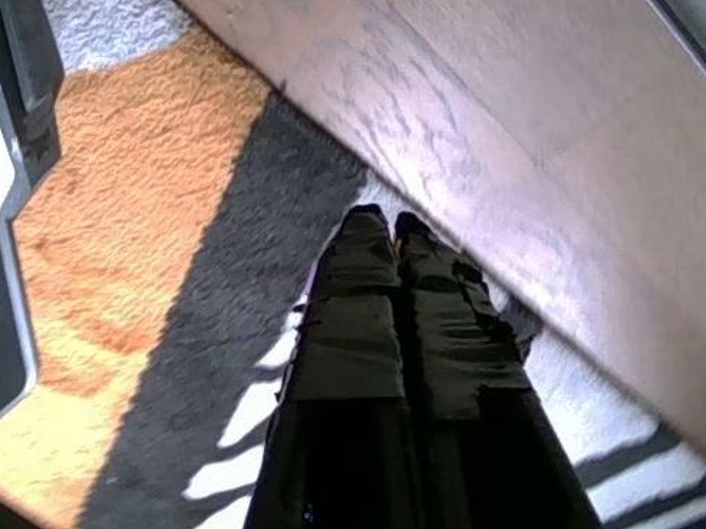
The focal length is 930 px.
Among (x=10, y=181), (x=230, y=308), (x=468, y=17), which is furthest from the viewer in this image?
(x=230, y=308)

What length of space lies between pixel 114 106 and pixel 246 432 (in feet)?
1.028

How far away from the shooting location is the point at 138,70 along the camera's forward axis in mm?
590

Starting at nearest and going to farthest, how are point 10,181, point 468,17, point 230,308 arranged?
point 10,181, point 468,17, point 230,308

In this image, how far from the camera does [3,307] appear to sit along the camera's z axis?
18.12 inches

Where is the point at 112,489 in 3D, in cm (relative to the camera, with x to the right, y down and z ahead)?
(-21.3, 19.9, 79.7)

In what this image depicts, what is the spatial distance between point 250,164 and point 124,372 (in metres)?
0.219

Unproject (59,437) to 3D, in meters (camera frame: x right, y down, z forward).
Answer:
(-0.249, 0.147, 0.762)

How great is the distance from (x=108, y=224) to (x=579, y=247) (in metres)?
0.343

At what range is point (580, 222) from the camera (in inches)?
26.54

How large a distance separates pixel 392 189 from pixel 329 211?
0.047 m

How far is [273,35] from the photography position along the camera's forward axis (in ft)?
1.912

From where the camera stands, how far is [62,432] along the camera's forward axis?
760 mm

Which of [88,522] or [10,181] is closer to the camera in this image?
[10,181]

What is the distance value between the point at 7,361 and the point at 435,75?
1.039 ft

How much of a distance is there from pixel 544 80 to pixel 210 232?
0.829ft

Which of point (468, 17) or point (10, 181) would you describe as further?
point (468, 17)

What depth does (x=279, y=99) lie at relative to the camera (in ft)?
1.997

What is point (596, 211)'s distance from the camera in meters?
0.668

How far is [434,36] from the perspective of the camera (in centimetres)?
58.7

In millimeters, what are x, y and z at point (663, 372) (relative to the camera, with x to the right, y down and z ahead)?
(253, 89, 765)

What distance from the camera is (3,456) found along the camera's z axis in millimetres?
770
